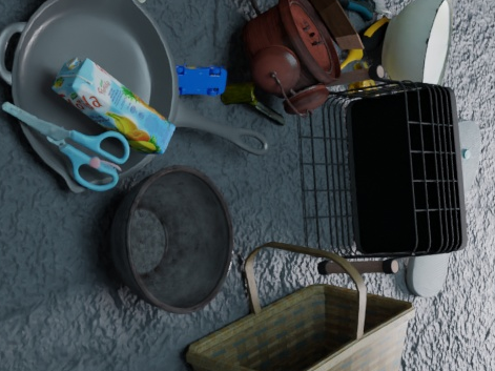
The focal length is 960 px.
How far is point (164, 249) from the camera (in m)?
0.935
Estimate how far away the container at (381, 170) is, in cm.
118.5
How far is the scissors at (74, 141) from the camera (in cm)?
89.3
